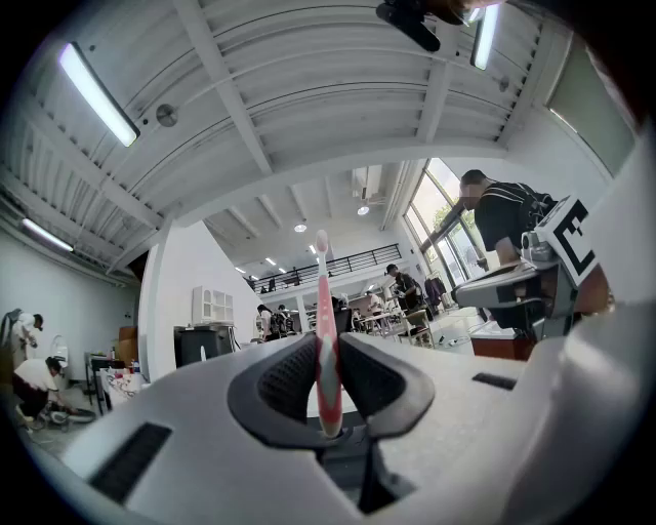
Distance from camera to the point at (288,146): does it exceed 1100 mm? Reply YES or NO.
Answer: YES
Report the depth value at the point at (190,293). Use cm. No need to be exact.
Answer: 233 cm
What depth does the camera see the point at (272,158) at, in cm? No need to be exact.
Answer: 149 cm
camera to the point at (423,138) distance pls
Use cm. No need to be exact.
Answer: 138 cm
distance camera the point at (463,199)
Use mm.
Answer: 3022 mm
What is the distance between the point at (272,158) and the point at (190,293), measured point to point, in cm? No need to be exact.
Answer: 278 cm
